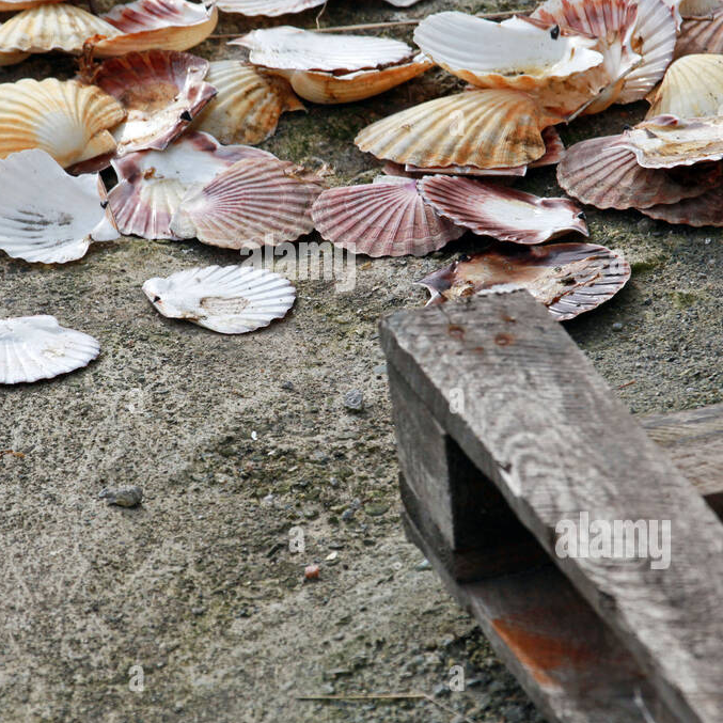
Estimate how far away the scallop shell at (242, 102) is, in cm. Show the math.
Edge pixels: (203, 109), (303, 109)
Physical span ≈ 23.5 cm
Span in pixels = 303 - 203 = 100 px
Focal length ≈ 1300 px
Distance from the camera = focal length · physical span / span in pixels = 1300 · 23.5 / 100 = 305.5 cm
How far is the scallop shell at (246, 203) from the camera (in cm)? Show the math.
Edge pixels: (175, 213), (319, 195)
Physical span ≈ 30.8 cm
Span in pixels = √((319 - 175)² + (213 - 195)²) = 145 px
Distance from the camera = focal length · physical span / span in pixels = 1300 · 30.8 / 145 = 276.1 cm
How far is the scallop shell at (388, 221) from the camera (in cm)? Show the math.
Edge pixels: (320, 234), (465, 231)
Physical span ≈ 29.7 cm
Span in pixels = √((465 - 320)² + (234 - 231)²) = 145 px
Distance from the camera = focal length · physical span / span in pixels = 1300 · 29.7 / 145 = 266.3 cm
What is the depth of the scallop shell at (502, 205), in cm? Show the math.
Edge pixels: (422, 195), (588, 230)
Physical span ≈ 34.1 cm
Span in pixels = √((588 - 422)² + (230 - 195)²) = 170 px
Distance from the camera = focal length · physical span / span in pixels = 1300 · 34.1 / 170 = 260.8 cm
